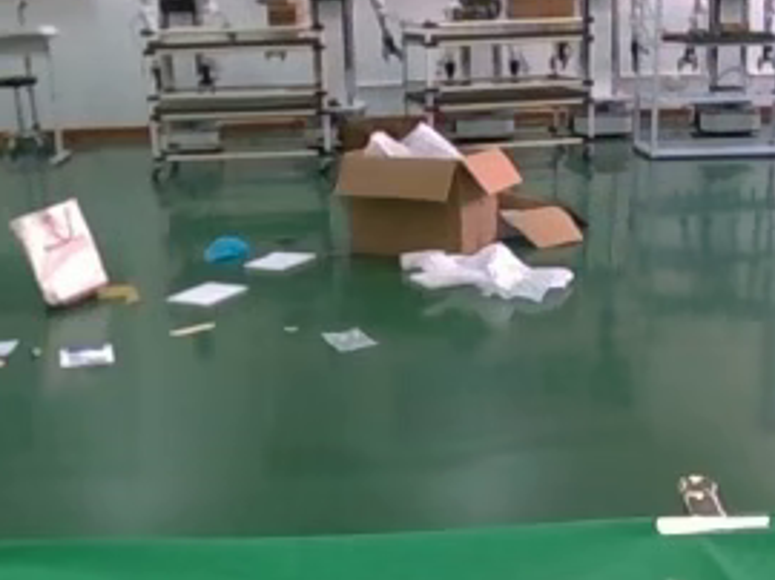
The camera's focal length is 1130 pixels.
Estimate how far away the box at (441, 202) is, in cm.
467.1
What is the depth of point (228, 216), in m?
5.50
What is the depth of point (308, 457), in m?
2.75
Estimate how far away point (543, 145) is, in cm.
718.6
